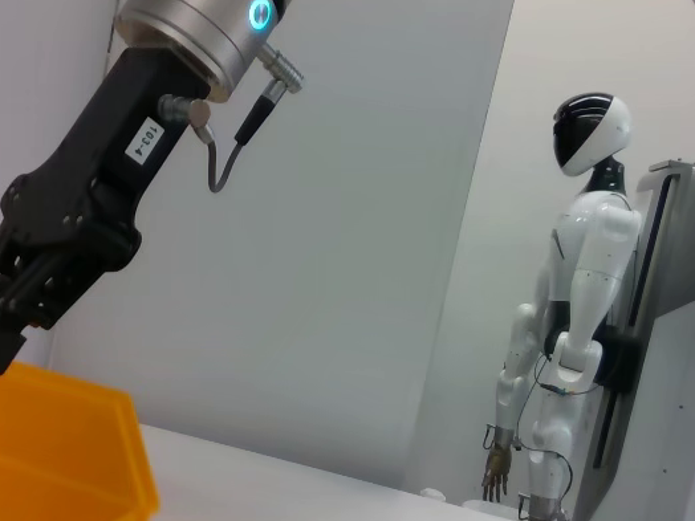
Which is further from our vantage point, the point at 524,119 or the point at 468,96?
the point at 524,119

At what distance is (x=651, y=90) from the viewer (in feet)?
8.179

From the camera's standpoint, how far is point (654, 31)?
2.499 m

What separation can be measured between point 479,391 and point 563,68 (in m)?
1.036

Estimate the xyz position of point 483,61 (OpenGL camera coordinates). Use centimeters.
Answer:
(13.1, 19.2, -79.1)

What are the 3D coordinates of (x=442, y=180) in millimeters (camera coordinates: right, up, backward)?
(94, 79, -806)

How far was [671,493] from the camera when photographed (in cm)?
191.1

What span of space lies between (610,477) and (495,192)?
0.959 metres

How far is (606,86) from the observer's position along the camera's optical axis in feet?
8.231

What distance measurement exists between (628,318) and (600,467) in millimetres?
365

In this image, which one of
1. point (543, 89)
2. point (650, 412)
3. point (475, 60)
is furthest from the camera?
point (543, 89)

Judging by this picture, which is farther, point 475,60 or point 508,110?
point 508,110

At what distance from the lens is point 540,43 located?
99.85 inches

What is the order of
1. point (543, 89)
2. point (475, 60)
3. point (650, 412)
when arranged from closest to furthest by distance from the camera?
point (475, 60), point (650, 412), point (543, 89)

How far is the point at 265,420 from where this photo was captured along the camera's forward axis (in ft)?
2.762

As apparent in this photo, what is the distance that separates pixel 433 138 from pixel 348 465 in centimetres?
34.5

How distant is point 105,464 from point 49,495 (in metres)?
0.042

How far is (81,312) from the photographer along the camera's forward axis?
86.7 cm

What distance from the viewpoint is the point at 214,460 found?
766 millimetres

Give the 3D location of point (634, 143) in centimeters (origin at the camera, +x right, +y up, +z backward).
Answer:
(86.9, 35.4, -249.4)

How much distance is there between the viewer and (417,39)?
0.797 metres

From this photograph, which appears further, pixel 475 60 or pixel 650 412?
pixel 650 412

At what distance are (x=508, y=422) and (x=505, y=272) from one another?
19.06 inches
